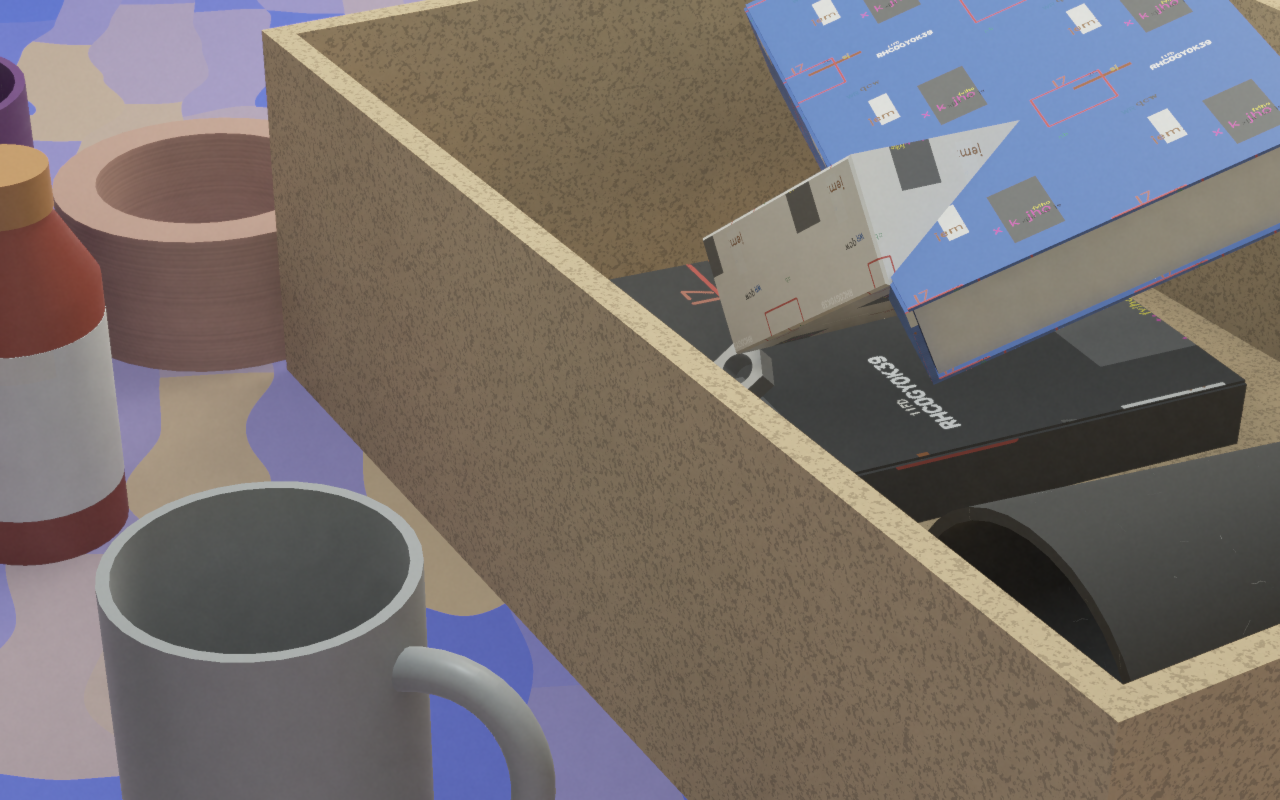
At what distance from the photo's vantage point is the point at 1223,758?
1.413ft

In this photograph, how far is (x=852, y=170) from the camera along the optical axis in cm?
61.2

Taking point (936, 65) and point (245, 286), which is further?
point (245, 286)

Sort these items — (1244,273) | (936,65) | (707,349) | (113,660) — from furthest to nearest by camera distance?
1. (1244,273)
2. (707,349)
3. (936,65)
4. (113,660)

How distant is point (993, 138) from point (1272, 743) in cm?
24.1

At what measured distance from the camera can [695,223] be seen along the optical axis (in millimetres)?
819

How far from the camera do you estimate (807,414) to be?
2.270 ft

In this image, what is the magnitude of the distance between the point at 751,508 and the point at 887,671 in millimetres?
54

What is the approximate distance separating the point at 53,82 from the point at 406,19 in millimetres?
320

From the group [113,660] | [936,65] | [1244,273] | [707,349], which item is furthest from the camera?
[1244,273]

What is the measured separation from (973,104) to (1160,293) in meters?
0.193

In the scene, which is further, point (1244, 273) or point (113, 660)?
point (1244, 273)

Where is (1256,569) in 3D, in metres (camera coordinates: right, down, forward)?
(0.130, 0.036, 0.482)

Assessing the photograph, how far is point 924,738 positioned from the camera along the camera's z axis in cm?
46.7

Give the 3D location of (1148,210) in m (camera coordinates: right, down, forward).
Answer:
(0.133, -0.050, 0.597)

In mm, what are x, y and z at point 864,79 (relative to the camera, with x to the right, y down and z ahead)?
(67, -96, 681)

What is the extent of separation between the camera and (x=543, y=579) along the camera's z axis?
0.620 meters

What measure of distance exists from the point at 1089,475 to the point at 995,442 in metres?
0.041

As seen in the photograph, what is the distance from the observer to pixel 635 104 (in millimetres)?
782

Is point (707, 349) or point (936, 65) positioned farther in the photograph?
point (707, 349)

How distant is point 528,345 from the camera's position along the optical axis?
1.937 ft

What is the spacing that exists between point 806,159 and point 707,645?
1.073ft

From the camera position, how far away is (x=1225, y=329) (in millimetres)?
791
